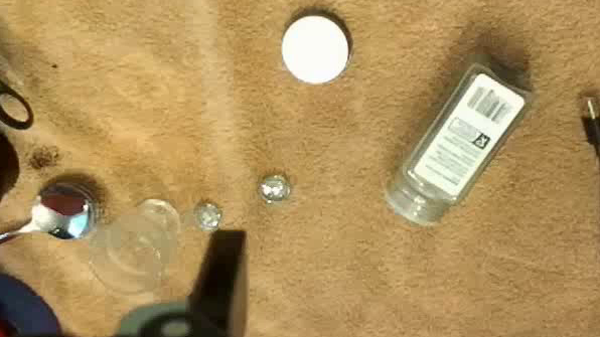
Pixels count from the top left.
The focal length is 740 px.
would the white label be more than 0.73 inches across
yes
The white label: how long, in inches?
2.8 inches
Along the viewing direction, how far away is the white label, in inches?
16.4 inches
